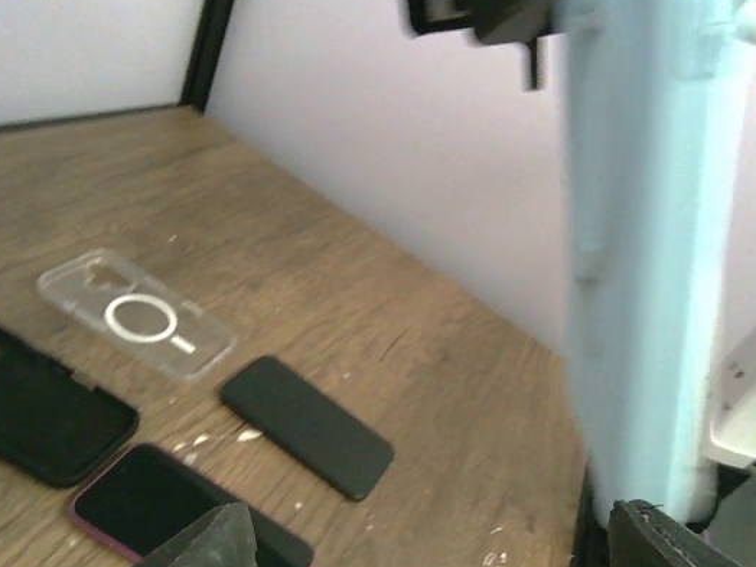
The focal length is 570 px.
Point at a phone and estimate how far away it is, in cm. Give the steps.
Position in the image: (266, 394)
Endpoints: (238, 372), (379, 478)
Size in pixels = sqrt((379 - 238)^2 + (478 - 372)^2) = 176 px
Actual size: about 14.8 cm
Distance from the camera = focal length * actual size / size in pixels = 570 * 14.8 / 176 = 47.9 cm
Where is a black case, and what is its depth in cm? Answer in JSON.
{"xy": [28, 409], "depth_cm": 37.3}
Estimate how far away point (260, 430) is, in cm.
45.2
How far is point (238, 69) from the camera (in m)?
0.83
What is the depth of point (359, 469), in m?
0.46
